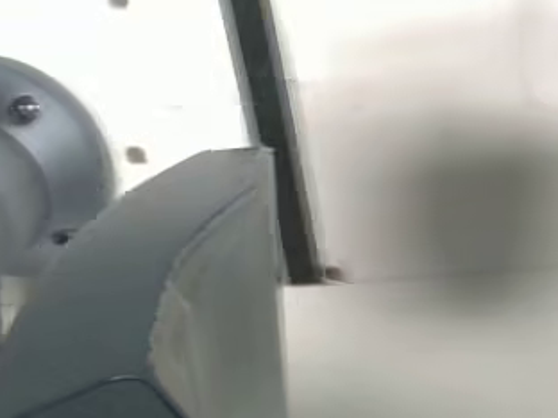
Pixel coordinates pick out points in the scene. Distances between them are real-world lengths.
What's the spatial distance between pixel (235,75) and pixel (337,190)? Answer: approximately 0.065 meters
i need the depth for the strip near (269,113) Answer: approximately 0.292 meters
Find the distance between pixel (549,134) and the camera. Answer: approximately 0.279 meters
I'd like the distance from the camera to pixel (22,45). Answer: approximately 0.294 meters
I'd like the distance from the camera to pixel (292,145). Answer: approximately 0.296 meters
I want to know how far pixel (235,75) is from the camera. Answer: approximately 0.287 meters
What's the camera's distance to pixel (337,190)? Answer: approximately 0.303 meters
